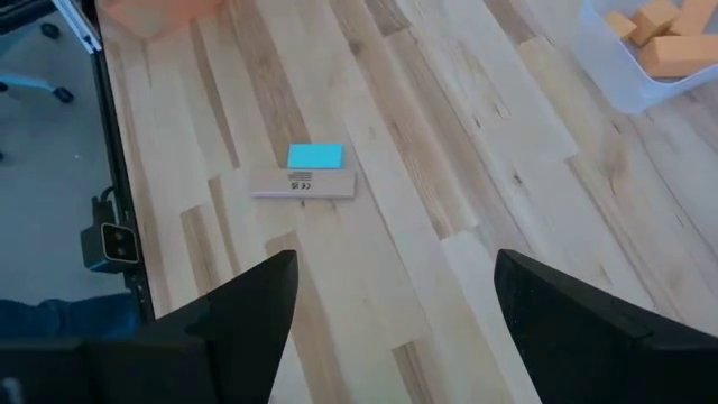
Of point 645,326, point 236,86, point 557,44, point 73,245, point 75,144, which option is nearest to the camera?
point 645,326

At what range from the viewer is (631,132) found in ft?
1.247

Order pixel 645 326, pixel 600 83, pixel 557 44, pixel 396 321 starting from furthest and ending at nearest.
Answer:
pixel 557 44
pixel 600 83
pixel 396 321
pixel 645 326

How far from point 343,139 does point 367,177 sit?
5.7cm

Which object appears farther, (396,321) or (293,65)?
(293,65)

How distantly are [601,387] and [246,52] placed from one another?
52.7 centimetres

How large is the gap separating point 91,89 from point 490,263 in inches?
83.30

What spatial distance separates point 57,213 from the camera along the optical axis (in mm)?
1585

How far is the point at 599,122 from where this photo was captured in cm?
38.8

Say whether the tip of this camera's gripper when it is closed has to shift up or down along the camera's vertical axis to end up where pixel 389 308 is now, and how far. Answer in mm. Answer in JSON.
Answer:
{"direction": "down", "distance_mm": 86}

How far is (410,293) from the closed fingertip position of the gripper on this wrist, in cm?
27.2

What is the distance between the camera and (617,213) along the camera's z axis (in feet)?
1.179

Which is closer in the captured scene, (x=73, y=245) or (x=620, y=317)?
(x=620, y=317)

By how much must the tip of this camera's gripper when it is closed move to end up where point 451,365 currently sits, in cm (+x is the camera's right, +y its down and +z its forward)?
(7.4, 13.4, 23.5)

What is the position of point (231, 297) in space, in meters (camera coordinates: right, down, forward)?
(-0.026, 0.019, 0.073)

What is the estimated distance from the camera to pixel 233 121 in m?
0.461

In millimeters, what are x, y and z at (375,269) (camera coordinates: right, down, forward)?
(14, 68, 380)

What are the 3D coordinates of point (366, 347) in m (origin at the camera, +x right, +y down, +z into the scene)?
(0.004, 0.141, 0.360)

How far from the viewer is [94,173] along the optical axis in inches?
63.70

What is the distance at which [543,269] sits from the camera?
0.090 meters

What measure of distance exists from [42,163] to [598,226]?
7.159 feet

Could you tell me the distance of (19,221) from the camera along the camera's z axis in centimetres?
160.2

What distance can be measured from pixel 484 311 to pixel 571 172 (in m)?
0.172

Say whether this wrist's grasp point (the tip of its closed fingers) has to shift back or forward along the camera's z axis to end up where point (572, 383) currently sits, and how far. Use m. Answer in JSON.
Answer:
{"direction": "back", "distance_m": 0.036}

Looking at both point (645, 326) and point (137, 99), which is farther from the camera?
point (137, 99)

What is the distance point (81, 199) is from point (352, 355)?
1746 mm

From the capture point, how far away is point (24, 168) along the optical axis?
1.682m
